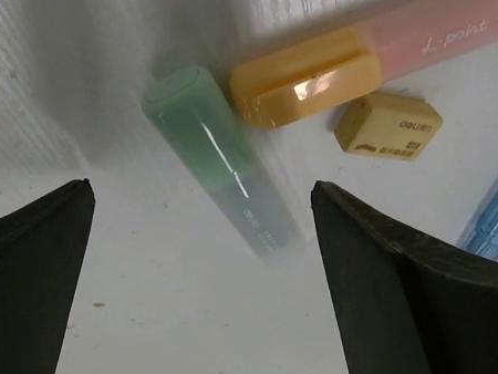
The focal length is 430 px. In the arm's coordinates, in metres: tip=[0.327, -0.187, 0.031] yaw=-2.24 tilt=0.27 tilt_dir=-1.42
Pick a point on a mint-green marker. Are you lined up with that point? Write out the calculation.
Mint-green marker: pixel (185, 104)
Going straight down, the gripper lands at: (201, 185)
Gap right in the picture ~ -0.004 m
Gap up in the picture ~ 0.036 m
Picture right, in the arm's axes = (cos(yaw), sin(yaw)) = (cos(-2.24), sin(-2.24)) = (-0.620, -0.784)
Picture up, in the arm's axes = (-sin(yaw), cos(yaw)) = (0.784, -0.620)
Move = gap right * picture right + gap up * picture up = -0.004 * (-0.620, -0.784) + 0.036 * (0.784, -0.620) = (0.031, -0.019) m
Goal = tip + move = (0.327, -0.187) + (0.031, -0.019) = (0.358, -0.206) m
Length of the move = sqrt(0.031**2 + (-0.019)**2) = 0.036 m
Lined up (within 0.02 m)? 0.036 >= 0.02, so no
